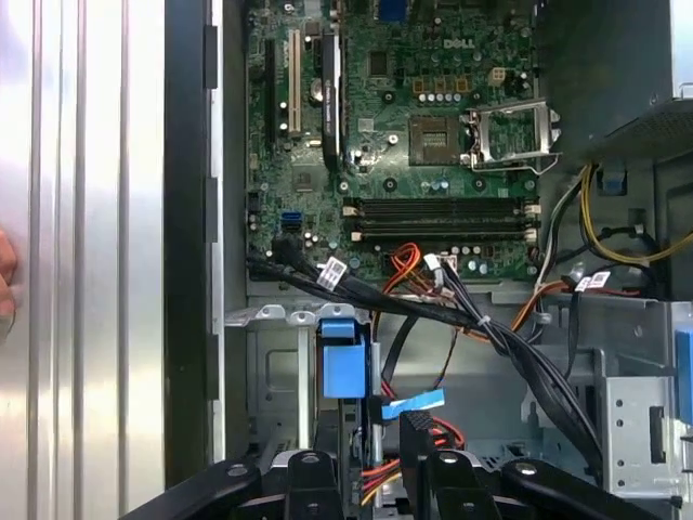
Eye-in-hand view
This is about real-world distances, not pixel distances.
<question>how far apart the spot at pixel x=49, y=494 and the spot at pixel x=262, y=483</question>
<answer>0.386 meters.</answer>
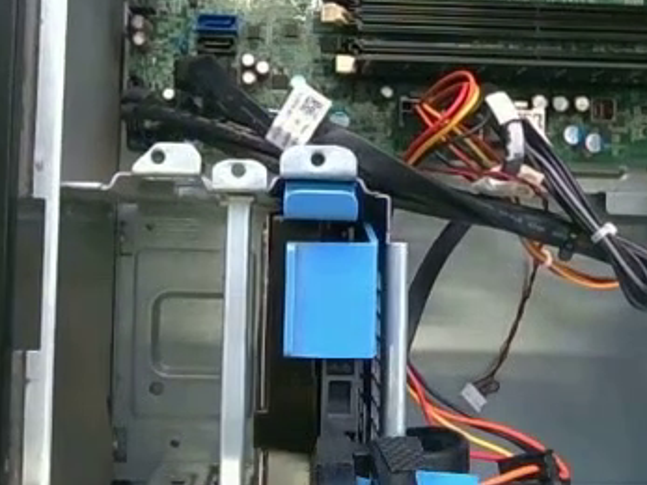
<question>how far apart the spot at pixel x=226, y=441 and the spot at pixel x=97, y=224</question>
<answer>0.137 meters.</answer>
